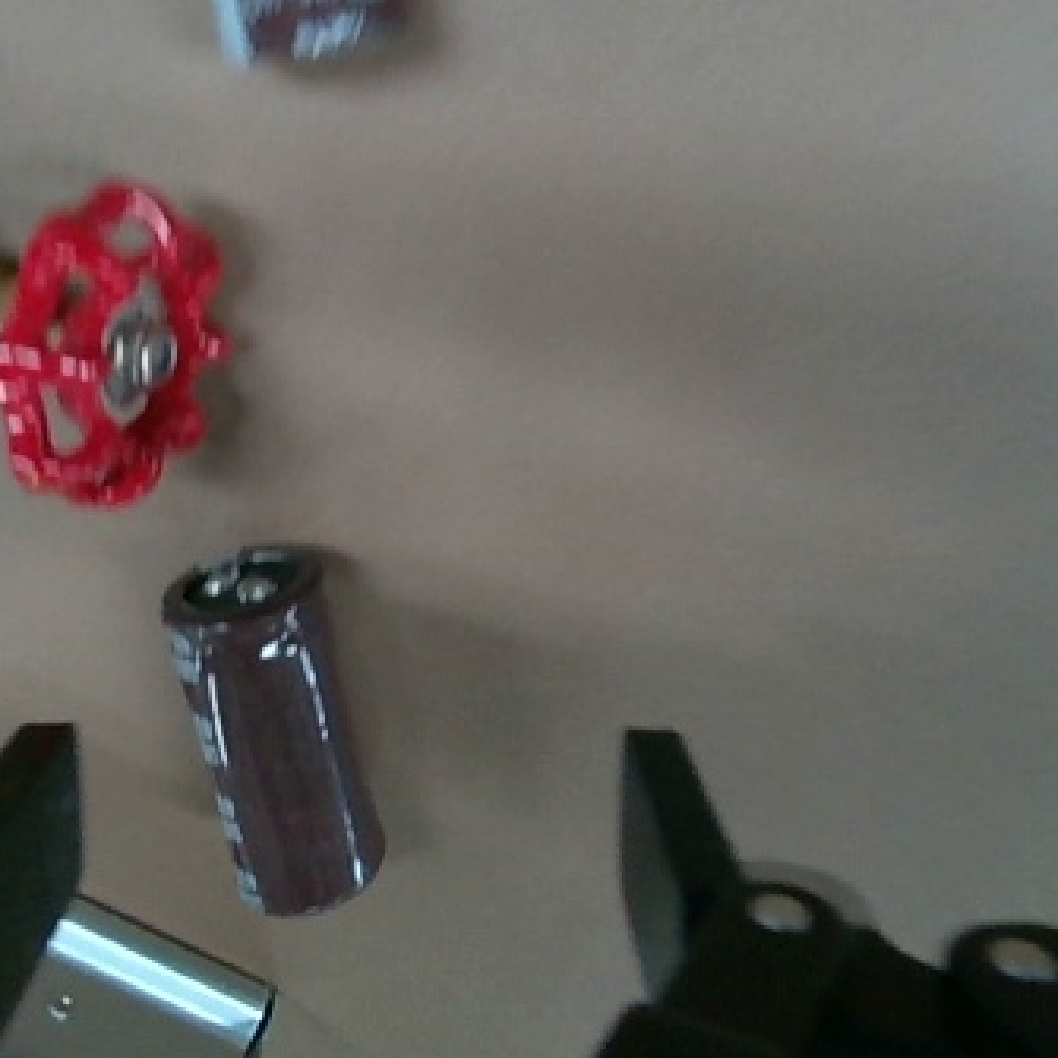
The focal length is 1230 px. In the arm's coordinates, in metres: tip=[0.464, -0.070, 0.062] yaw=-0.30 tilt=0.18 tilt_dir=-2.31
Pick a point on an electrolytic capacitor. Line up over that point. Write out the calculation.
Electrolytic capacitor: at (273, 727)
Going straight down, the gripper lands at: (398, 590)
Error right in the picture ≈ -0.020 m
Error up in the picture ≈ -0.016 m
Picture right, in the arm's axes = (cos(yaw), sin(yaw)) = (cos(-0.30), sin(-0.30)) = (0.955, -0.296)
Picture up, in the arm's axes = (-sin(yaw), cos(yaw)) = (0.296, 0.955)
Move = error right · picture right + error up · picture up = -0.020 · (0.955, -0.296) + (-0.016) · (0.296, 0.955) = (-0.024, -0.009) m
Goal = tip + move = (0.464, -0.070) + (-0.024, -0.009) = (0.440, -0.079) m
Length of the move = √((-0.024)² + (-0.009)²) = 0.026 m
Lined up before moving (within 0.02 m)? 0.026 ≥ 0.02, so no
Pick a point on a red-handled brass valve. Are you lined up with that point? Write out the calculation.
Red-handled brass valve: at (36, 348)
Going straight down, the gripper lands at: (398, 590)
Error right in the picture ≈ -0.046 m
Error up in the picture ≈ 0.059 m
Picture right, in the arm's axes = (cos(yaw), sin(yaw)) = (cos(-0.30), sin(-0.30)) = (0.955, -0.296)
Picture up, in the arm's axes = (-sin(yaw), cos(yaw)) = (0.296, 0.955)
Move = error right · picture right + error up · picture up = -0.046 · (0.955, -0.296) + 0.059 · (0.296, 0.955) = (-0.026, 0.070) m
Goal = tip + move = (0.464, -0.070) + (-0.026, 0.070) = (0.438, 0.000) m
Length of the move = √((-0.026)² + 0.070²) = 0.075 m
Lined up (within 0.02 m)? 0.075 ≥ 0.02, so no
